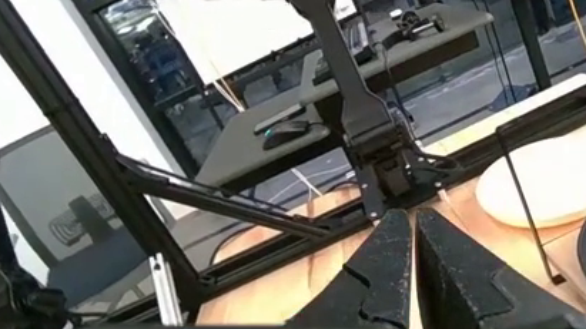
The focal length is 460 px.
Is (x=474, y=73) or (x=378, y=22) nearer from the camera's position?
(x=378, y=22)

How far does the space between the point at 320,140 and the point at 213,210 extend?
396 millimetres

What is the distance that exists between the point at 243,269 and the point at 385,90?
51.5cm

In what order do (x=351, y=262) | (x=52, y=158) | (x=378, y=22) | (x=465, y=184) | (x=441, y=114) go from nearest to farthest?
1. (x=351, y=262)
2. (x=465, y=184)
3. (x=378, y=22)
4. (x=52, y=158)
5. (x=441, y=114)

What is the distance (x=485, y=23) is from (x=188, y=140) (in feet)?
10.008

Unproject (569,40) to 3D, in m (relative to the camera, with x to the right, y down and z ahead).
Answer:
(2.115, -0.954, 3.238)

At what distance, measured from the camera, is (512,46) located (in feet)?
10.530

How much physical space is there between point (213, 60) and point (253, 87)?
0.328 meters

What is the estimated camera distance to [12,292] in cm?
74.8

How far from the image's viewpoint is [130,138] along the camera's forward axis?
139.51 inches

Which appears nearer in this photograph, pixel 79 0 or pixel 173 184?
pixel 173 184

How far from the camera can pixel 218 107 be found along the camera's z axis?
353.5cm

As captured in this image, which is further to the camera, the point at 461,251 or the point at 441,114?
the point at 441,114

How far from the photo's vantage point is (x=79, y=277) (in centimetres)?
230.1

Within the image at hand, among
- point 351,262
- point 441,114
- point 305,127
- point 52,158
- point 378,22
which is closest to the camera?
point 351,262

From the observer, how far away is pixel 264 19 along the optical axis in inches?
125.97

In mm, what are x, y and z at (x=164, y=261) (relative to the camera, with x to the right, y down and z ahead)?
(-187, 144, 738)

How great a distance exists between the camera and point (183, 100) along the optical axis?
3649 millimetres

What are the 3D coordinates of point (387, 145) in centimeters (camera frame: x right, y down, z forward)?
(13.9, -2.7, 66.6)

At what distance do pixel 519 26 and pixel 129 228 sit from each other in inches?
104.30

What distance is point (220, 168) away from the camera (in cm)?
117.2

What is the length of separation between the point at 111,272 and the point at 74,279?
0.198 metres

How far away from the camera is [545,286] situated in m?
0.438
